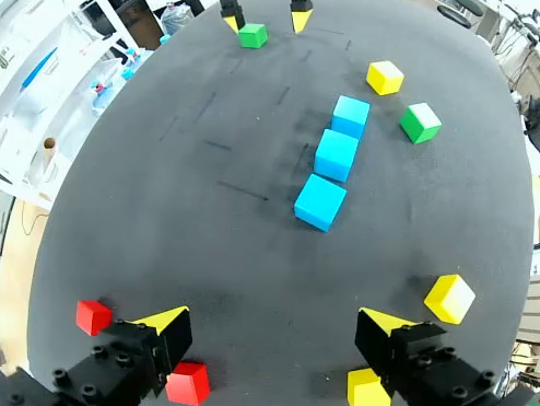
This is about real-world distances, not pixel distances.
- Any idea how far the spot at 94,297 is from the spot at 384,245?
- 31.1 centimetres
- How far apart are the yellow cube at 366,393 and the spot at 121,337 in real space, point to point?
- 16.2 centimetres
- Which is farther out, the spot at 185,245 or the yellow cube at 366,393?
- The spot at 185,245
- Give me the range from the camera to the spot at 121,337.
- 5.7 centimetres
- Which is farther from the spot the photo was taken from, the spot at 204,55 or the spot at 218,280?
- The spot at 204,55
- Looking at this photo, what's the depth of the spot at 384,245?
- 17.7 centimetres
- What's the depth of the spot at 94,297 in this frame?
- 19.3 centimetres
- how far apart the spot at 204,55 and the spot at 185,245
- 29.1 centimetres
